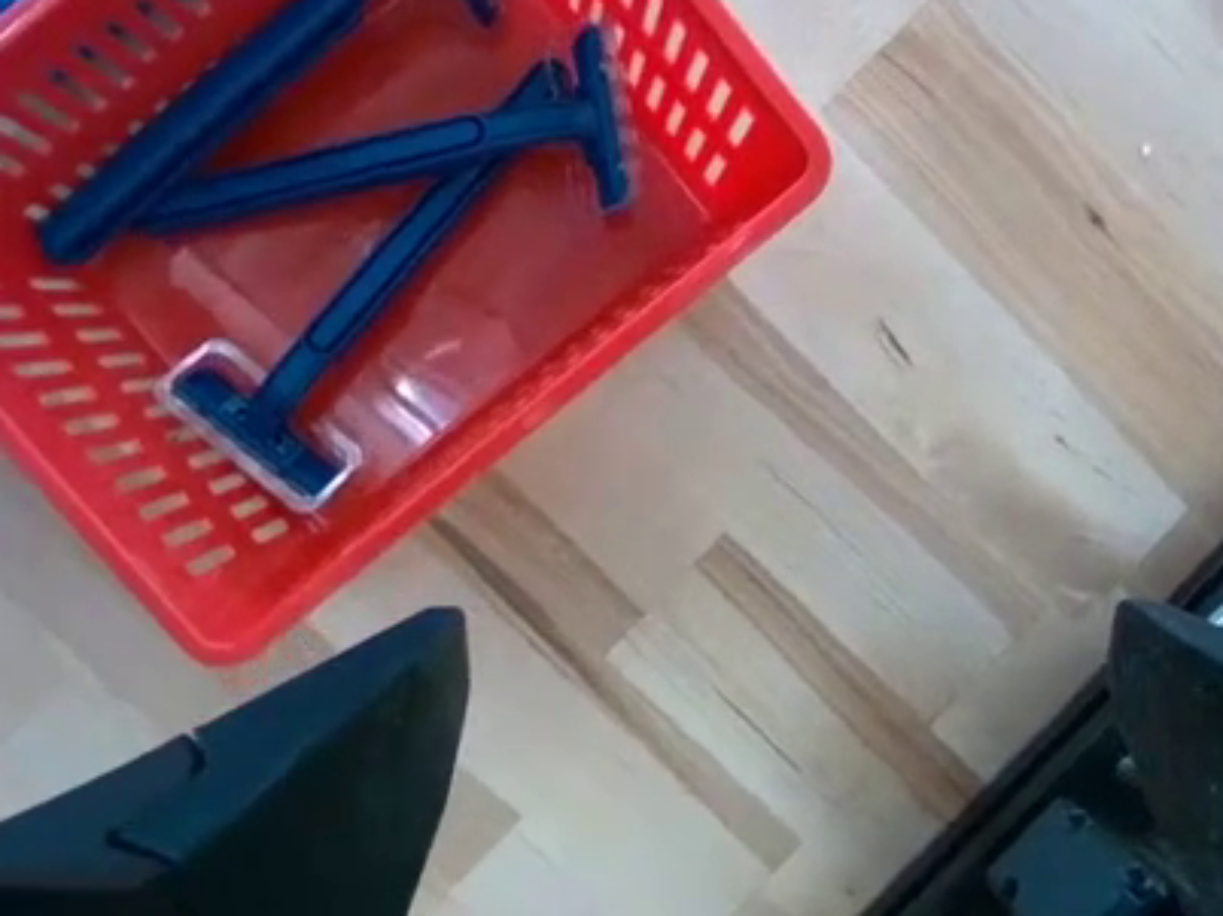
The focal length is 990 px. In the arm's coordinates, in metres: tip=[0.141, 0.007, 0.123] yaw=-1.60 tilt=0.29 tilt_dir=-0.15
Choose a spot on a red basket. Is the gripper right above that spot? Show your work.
Red basket: at (50, 342)
Going straight down, the gripper lands at: (740, 525)
Error right in the picture ≈ -0.144 m
Error up in the picture ≈ 0.043 m
Picture right, in the arm's axes = (cos(yaw), sin(yaw)) = (cos(-1.60), sin(-1.60)) = (-0.029, -1.000)
Picture up, in the arm's axes = (-sin(yaw), cos(yaw)) = (1.000, -0.029)
Move = error right * picture right + error up * picture up = -0.144 * (-0.029, -1.000) + 0.043 * (1.000, -0.029) = (0.047, 0.143) m
Target = tip + move = (0.141, 0.007) + (0.047, 0.143) = (0.188, 0.150) m
Distance to move = sqrt(0.047^2 + 0.143^2) = 0.151 m
Lined up (within 0.02 m)? 0.151 >= 0.02, so no
